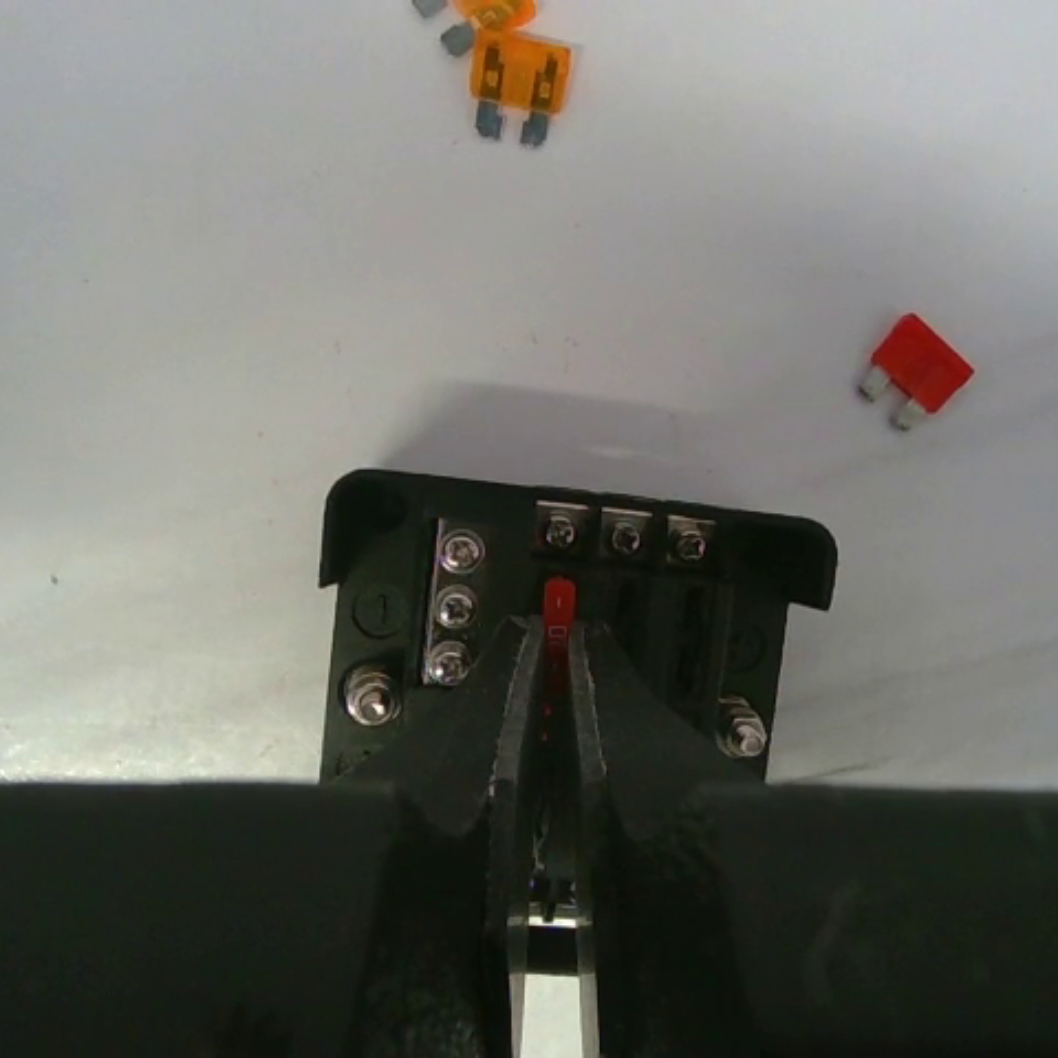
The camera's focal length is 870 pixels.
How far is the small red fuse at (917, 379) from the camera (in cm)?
18.2
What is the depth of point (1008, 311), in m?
0.18
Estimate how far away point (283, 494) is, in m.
0.17
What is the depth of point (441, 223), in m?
0.17
